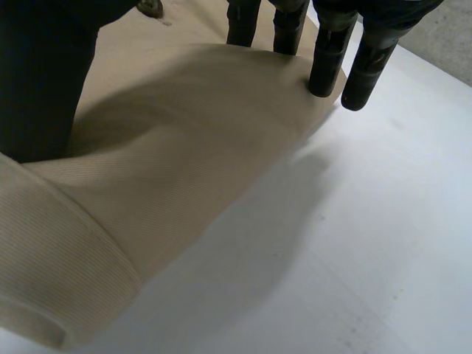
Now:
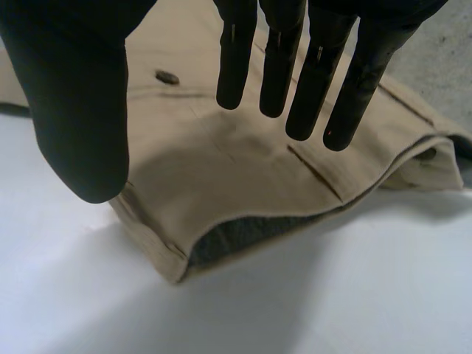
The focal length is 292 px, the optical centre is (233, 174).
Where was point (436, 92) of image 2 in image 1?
[460, 18]
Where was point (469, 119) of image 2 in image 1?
out of view
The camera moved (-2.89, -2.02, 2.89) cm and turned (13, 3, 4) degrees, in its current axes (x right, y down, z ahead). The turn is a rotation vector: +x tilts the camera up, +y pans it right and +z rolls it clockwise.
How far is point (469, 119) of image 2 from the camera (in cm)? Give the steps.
Same point in image 1: out of view, so can't triangulate
Estimated depth ≈ 49.0 cm
